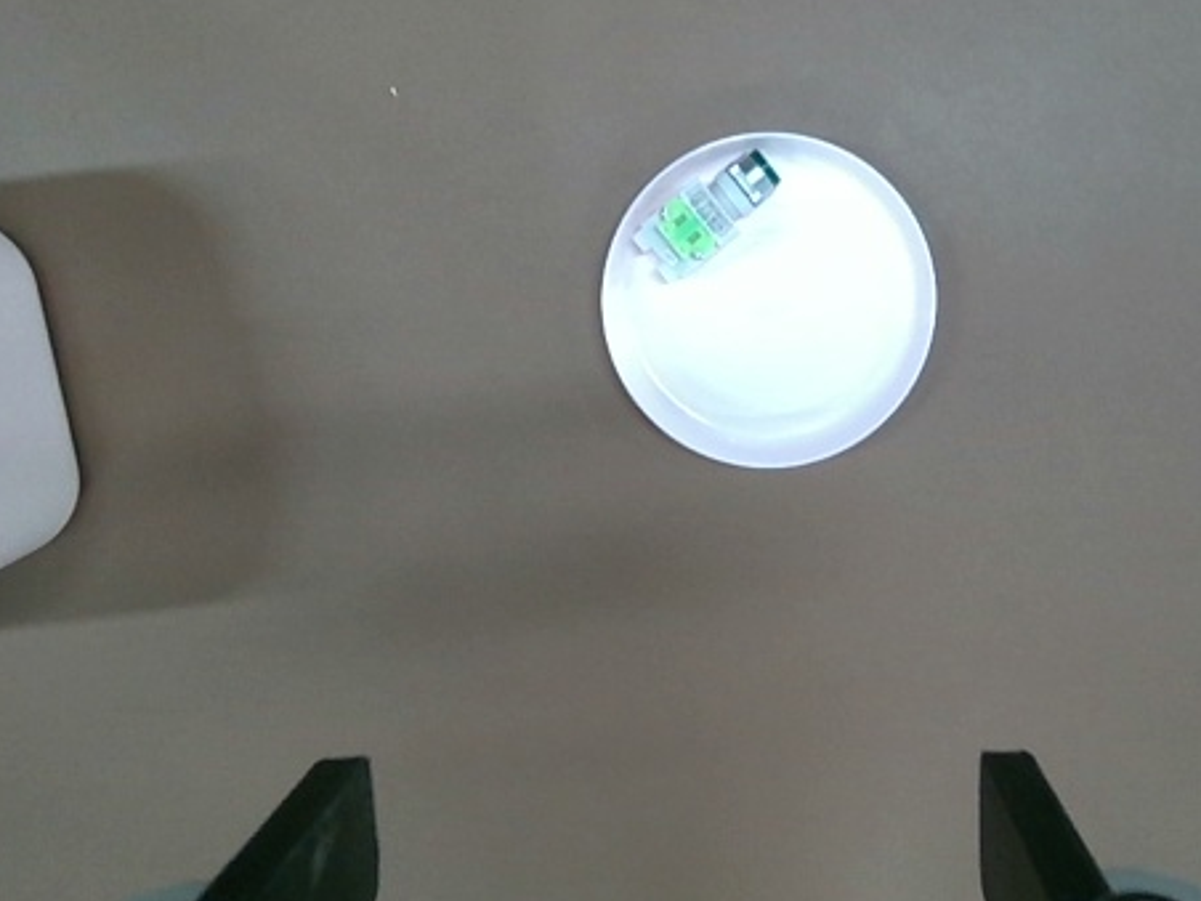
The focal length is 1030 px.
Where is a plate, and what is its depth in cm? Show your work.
Position in the image: (771, 357)
Edge pixels: (601, 300), (936, 300)
Span in the image = 936 - 601 = 335 px
Real span ~ 18.6 cm
Depth = focal length * real span / span in the image = 1030 * 18.6 / 335 = 57.2 cm
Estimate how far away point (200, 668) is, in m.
0.622
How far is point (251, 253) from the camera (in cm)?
58.6
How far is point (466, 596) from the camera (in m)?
0.613
